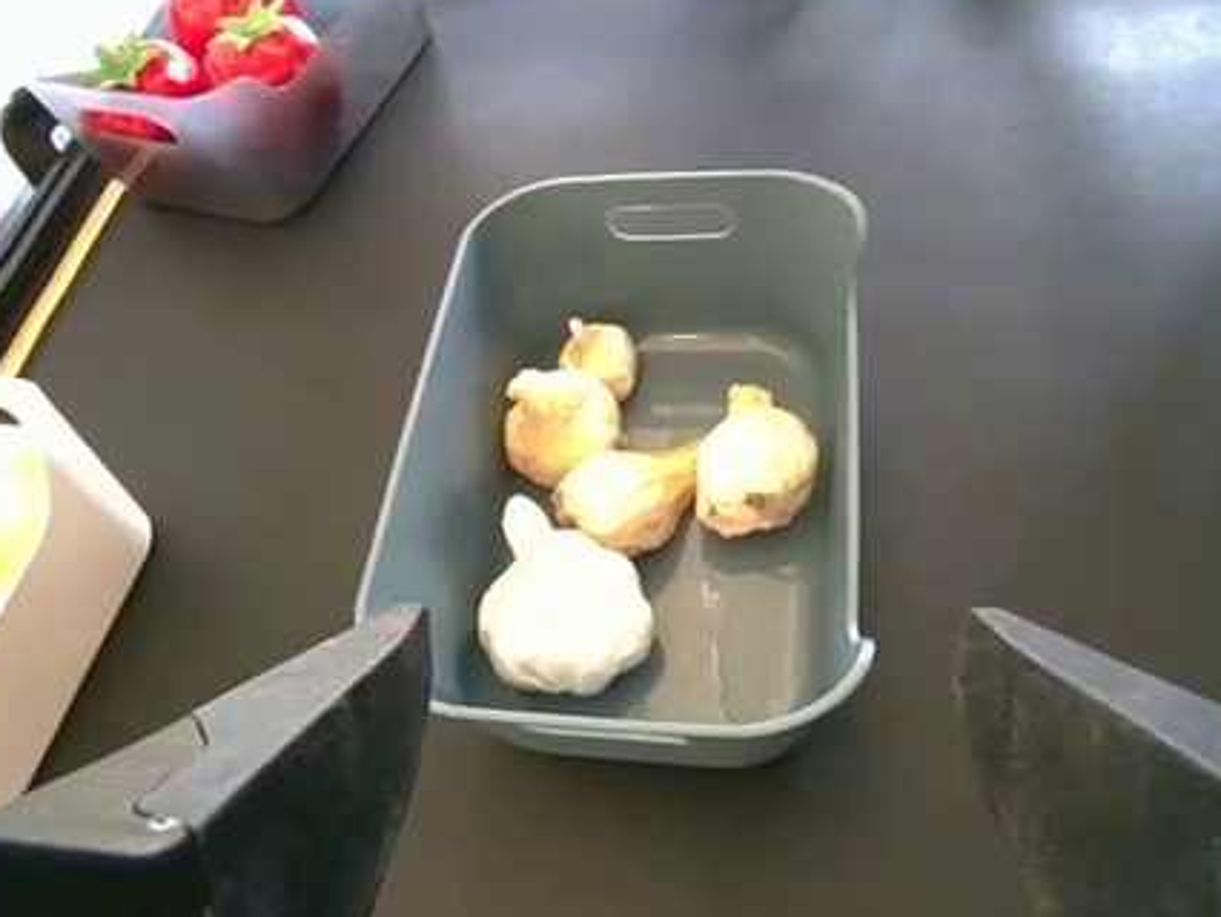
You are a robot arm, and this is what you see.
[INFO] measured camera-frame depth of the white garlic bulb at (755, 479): 0.319 meters.
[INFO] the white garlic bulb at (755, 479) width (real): 0.040 meters.
